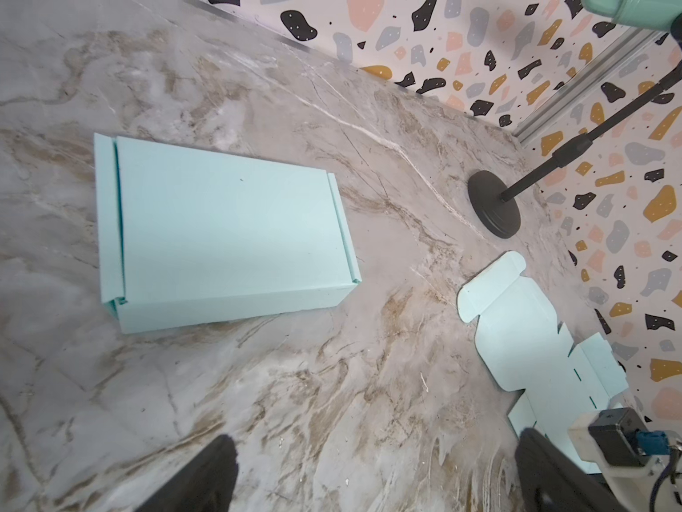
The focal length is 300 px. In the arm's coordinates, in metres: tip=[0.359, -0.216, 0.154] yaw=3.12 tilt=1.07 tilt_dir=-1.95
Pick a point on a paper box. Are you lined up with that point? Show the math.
Paper box: at (225, 238)
Going straight down, the gripper lands at: (256, 455)
Offset right in the picture: about -0.051 m
Offset up in the picture: about 0.120 m
Picture right, in the arm's axes = (cos(yaw), sin(yaw)) = (cos(3.12), sin(3.12)) = (-1.000, 0.022)
Picture up, in the arm's axes = (-sin(yaw), cos(yaw)) = (-0.022, -1.000)
Move = offset right * picture right + offset up * picture up = -0.051 * (-1.000, 0.022) + 0.120 * (-0.022, -1.000) = (0.048, -0.121) m
Target = tip + move = (0.359, -0.216) + (0.048, -0.121) = (0.407, -0.337) m
Length of the move = sqrt(0.048^2 + (-0.121)^2) = 0.130 m
Lined up (within 0.02 m)? 0.130 >= 0.02, so no
